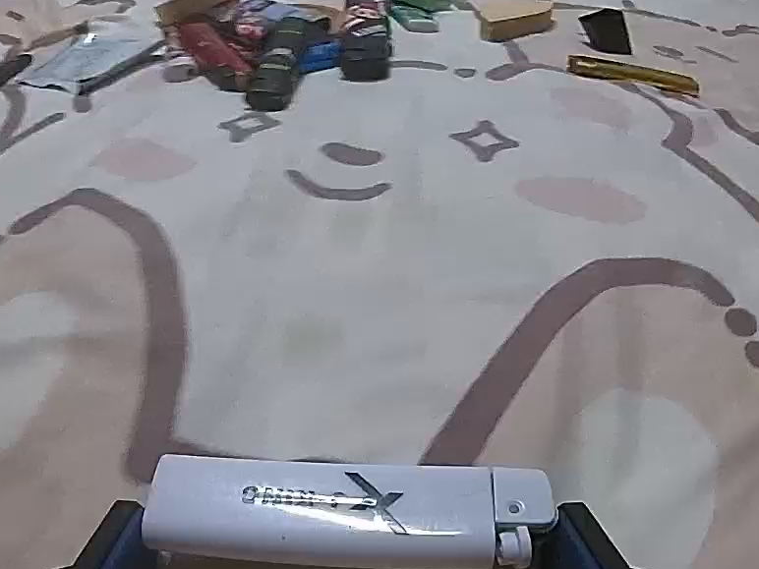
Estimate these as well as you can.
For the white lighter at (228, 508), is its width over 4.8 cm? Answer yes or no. no
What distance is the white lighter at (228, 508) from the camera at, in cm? 10.9 cm
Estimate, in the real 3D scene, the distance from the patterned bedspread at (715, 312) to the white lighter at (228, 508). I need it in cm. 14.8 cm
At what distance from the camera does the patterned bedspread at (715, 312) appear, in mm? 160 mm
